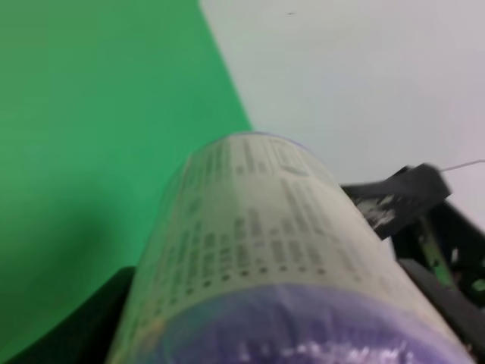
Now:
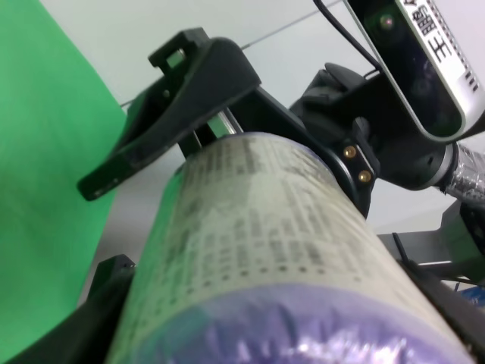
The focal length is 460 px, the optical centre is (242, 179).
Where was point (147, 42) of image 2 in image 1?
[325, 161]
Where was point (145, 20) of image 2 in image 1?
[328, 143]
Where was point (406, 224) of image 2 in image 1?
out of view
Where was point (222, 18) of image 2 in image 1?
[400, 150]
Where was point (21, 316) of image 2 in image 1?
out of view
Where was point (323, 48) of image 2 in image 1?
out of view
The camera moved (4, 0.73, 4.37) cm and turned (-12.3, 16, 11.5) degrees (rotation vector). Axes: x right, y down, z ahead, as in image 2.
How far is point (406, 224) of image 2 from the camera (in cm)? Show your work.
Match in image 1: out of view, so can't triangulate
Depth by eye ≈ 94.0 cm
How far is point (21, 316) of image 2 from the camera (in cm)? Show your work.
Match in image 1: out of view, so can't triangulate
Depth by eye ≈ 39.1 cm
